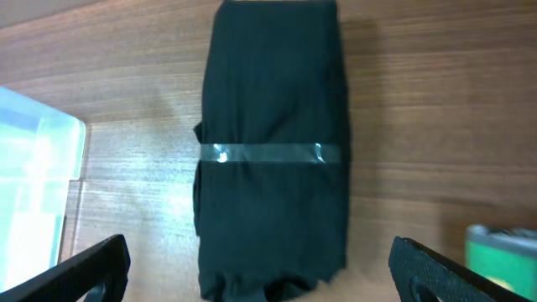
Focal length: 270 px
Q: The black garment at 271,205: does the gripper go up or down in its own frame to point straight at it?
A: down
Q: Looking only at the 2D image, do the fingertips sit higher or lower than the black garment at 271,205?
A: lower
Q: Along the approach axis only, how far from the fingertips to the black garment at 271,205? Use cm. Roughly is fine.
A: 8 cm
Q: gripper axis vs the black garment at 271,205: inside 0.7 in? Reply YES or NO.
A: NO
